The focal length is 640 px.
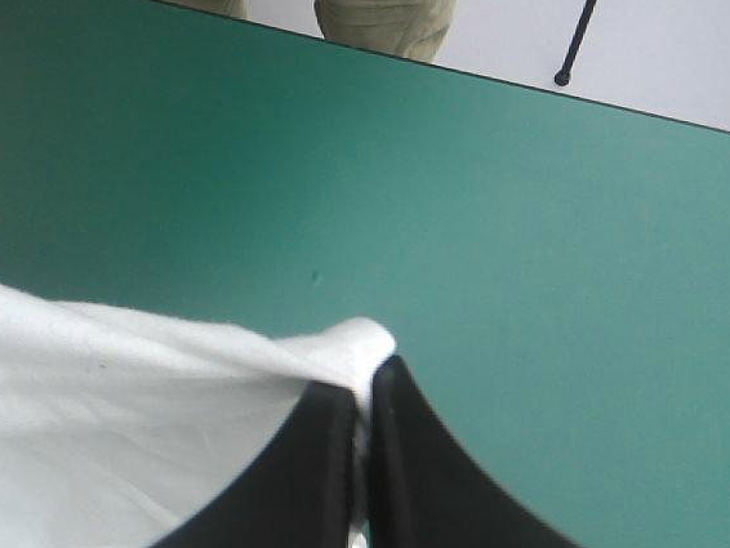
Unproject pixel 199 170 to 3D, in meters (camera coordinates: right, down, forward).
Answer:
(-0.088, -0.055, 0.336)

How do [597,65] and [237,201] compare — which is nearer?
[237,201]

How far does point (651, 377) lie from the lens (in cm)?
31.9

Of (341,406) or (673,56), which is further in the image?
(673,56)

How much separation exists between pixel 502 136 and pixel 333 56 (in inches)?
4.35

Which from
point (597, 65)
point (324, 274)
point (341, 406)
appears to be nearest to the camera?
point (341, 406)

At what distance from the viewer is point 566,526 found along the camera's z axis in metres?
0.290

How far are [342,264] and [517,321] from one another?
92mm

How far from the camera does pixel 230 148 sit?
34.3 centimetres

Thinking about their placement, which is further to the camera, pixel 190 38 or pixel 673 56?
pixel 673 56

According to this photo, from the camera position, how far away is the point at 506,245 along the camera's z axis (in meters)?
0.336

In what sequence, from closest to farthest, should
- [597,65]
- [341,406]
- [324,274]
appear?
[341,406], [324,274], [597,65]

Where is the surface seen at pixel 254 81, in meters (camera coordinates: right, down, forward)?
(-0.064, -0.111, 0.361)

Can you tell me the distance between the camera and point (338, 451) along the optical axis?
0.283ft

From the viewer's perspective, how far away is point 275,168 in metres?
0.341

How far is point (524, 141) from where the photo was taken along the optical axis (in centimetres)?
36.1

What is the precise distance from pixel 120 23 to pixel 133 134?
0.260ft

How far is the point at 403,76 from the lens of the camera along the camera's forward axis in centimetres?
37.1

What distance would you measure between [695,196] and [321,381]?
0.322m

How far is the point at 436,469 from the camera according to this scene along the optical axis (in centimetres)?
8.2

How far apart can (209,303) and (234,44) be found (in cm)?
16.2

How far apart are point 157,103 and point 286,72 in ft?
0.246

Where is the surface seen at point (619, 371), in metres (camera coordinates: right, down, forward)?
(0.124, 0.047, 0.318)
